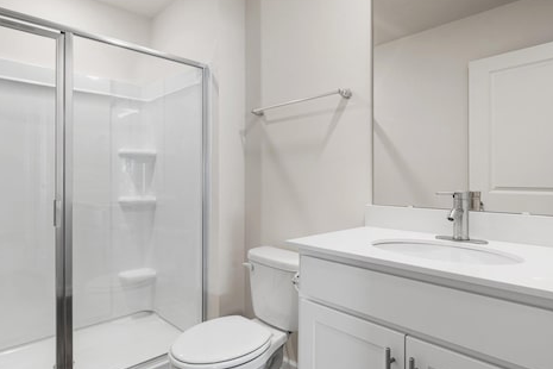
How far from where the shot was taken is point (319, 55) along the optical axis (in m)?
1.80

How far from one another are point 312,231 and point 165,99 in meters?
1.31

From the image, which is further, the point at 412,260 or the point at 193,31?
the point at 193,31

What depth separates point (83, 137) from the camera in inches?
74.6

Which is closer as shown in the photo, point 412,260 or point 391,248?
point 412,260

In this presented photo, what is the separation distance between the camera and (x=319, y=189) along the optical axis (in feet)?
5.94

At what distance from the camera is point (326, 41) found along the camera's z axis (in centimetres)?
177

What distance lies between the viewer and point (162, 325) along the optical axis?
2238mm

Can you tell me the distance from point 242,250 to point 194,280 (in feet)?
1.18

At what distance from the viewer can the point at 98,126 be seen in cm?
200

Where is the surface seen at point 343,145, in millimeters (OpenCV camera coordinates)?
(318, -191, 1711)

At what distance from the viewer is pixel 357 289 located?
1060 millimetres

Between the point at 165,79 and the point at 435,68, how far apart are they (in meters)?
1.59

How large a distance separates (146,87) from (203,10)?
0.63m

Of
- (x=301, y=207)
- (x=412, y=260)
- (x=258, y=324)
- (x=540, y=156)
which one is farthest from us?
(x=301, y=207)

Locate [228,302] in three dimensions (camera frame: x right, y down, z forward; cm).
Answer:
(-30, 73, 211)

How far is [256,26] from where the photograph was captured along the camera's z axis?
212 cm

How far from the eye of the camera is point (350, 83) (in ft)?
5.52

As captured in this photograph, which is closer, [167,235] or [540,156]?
[540,156]

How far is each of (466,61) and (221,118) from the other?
1.27m

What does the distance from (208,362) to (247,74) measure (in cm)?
166

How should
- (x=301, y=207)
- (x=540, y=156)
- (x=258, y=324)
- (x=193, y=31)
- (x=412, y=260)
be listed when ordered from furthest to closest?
(x=193, y=31)
(x=301, y=207)
(x=258, y=324)
(x=540, y=156)
(x=412, y=260)

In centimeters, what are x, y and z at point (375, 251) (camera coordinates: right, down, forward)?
(30, 20, 109)
